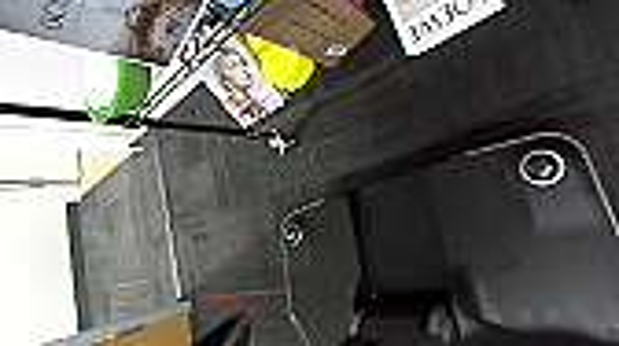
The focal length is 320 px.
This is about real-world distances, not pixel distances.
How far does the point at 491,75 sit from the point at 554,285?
0.495 meters

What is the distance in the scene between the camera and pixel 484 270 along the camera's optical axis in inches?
21.14

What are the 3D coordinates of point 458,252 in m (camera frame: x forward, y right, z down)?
(0.568, 0.281, 0.135)

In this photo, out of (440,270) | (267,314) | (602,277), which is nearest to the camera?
(602,277)

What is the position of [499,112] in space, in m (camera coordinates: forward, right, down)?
(0.755, 0.470, -0.151)

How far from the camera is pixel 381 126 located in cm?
93.2

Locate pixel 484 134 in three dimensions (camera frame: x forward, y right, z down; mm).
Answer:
(777, 447, -101)

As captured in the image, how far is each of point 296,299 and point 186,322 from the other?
103.2cm

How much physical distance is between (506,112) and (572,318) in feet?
1.526

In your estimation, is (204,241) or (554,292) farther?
(204,241)

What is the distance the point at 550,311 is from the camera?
47.5cm

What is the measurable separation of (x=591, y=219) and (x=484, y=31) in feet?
1.658

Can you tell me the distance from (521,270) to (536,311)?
61mm

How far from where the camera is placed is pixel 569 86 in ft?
2.216

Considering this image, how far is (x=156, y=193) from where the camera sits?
1582 millimetres

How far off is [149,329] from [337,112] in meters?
1.279

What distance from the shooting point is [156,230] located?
160.6 centimetres

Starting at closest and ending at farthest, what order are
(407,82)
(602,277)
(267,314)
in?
(602,277), (407,82), (267,314)

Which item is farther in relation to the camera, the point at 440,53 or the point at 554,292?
the point at 440,53

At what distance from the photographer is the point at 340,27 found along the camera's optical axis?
0.673 meters

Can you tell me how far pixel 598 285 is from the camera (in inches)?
17.51

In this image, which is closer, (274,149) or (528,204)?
(528,204)

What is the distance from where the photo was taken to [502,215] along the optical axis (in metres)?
0.527
